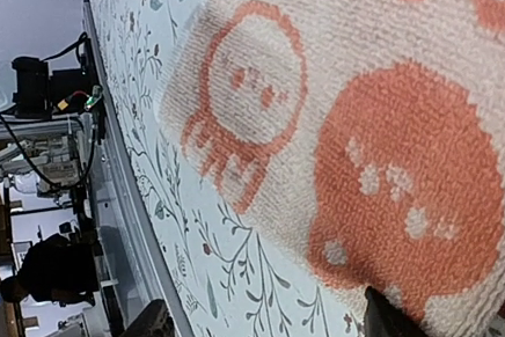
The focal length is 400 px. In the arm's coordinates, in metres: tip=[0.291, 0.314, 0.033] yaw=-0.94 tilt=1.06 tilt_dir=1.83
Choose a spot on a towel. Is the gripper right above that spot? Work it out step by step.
Towel: pixel (397, 87)
Where the gripper would land: (314, 299)
Offset right in the image ≈ 0.027 m
Offset up in the image ≈ 0.059 m
Image right, in the arm's axes = (cos(yaw), sin(yaw)) = (cos(-0.94), sin(-0.94)) = (0.590, -0.808)
Image up, in the arm's axes = (-sin(yaw), cos(yaw)) = (0.808, 0.590)
Move = offset right × image right + offset up × image up = 0.027 × (0.590, -0.808) + 0.059 × (0.808, 0.590) = (0.064, 0.013) m
Target = tip + move = (0.291, 0.314) + (0.064, 0.013) = (0.355, 0.327) m
Distance to move = √(0.064² + 0.013²) = 0.065 m
Lined up (within 0.02 m)? 0.065 ≥ 0.02, so no
